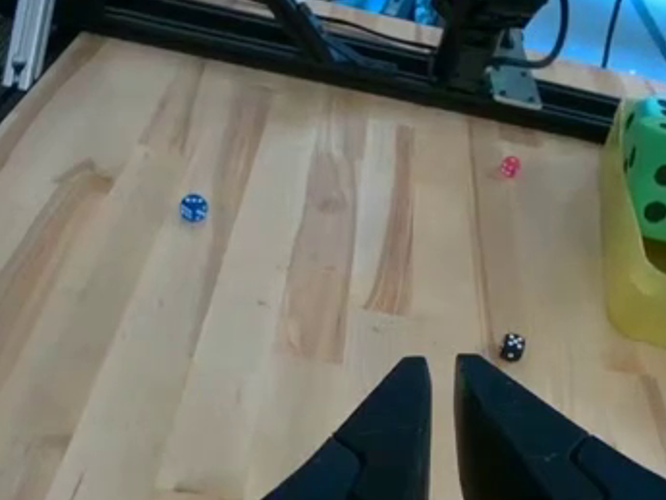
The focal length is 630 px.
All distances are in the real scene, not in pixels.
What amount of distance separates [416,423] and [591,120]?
618 mm

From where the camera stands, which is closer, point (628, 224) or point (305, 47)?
point (628, 224)

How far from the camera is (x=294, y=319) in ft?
1.325

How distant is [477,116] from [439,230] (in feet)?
0.624

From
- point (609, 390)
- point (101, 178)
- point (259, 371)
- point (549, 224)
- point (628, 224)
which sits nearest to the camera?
point (259, 371)

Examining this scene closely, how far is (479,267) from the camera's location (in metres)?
0.468

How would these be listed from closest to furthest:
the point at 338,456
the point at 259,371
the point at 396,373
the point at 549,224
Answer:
the point at 338,456
the point at 396,373
the point at 259,371
the point at 549,224

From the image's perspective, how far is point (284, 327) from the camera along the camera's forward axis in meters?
0.399

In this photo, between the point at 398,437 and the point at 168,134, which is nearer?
the point at 398,437

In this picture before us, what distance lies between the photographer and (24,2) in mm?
535

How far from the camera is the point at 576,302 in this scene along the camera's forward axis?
1.494 feet

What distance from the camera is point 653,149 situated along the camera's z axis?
0.436 meters

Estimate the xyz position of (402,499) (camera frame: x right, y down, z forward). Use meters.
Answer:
(0.007, 0.024, 0.060)

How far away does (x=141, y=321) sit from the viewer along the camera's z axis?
1.265 ft

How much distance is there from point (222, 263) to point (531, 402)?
14.19 inches

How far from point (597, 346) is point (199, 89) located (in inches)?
15.65

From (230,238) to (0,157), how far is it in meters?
0.174

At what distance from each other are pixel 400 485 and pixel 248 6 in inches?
26.91

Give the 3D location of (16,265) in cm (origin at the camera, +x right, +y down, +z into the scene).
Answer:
(-19.2, 1.0, 40.3)

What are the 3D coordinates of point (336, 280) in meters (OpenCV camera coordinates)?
(0.004, 0.022, 0.435)

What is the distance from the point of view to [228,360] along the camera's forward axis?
1.229 ft

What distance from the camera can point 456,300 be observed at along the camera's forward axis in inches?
17.27

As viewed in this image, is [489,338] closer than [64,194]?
Yes
